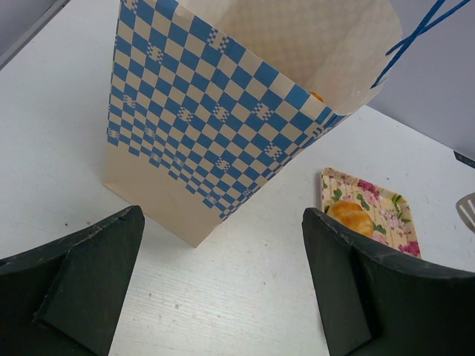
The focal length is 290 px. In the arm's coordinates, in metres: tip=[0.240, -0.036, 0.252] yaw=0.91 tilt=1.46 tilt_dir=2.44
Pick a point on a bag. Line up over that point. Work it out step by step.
Bag: pixel (213, 109)
Spot straight below the gripper: (144, 297)
Error right in the image ~ -0.003 m
Error up in the image ~ 0.088 m
Image right, in the arm's axes = (cos(yaw), sin(yaw)) = (cos(0.91), sin(0.91)) = (0.614, 0.790)
Image up, in the arm's axes = (-sin(yaw), cos(yaw)) = (-0.790, 0.614)
Move = error right * image right + error up * image up = -0.003 * (0.614, 0.790) + 0.088 * (-0.790, 0.614) = (-0.071, 0.052) m
New position = tip + move = (0.240, -0.036) + (-0.071, 0.052) = (0.169, 0.016) m
Length of the move = sqrt((-0.071)**2 + 0.052**2) = 0.088 m
Lined up before moving (within 0.02 m)? 0.088 >= 0.02, so no
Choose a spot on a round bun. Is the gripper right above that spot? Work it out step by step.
Round bun: pixel (346, 213)
Spot straight below the gripper: (144, 297)
Error right in the image ~ 0.283 m
Error up in the image ~ 0.141 m
Image right, in the arm's axes = (cos(yaw), sin(yaw)) = (cos(0.91), sin(0.91)) = (0.614, 0.790)
Image up, in the arm's axes = (-sin(yaw), cos(yaw)) = (-0.790, 0.614)
Move = error right * image right + error up * image up = 0.283 * (0.614, 0.790) + 0.141 * (-0.790, 0.614) = (0.062, 0.310) m
New position = tip + move = (0.240, -0.036) + (0.062, 0.310) = (0.302, 0.274) m
Length of the move = sqrt(0.062**2 + 0.310**2) = 0.316 m
Lined up (within 0.02 m)? 0.316 >= 0.02, so no
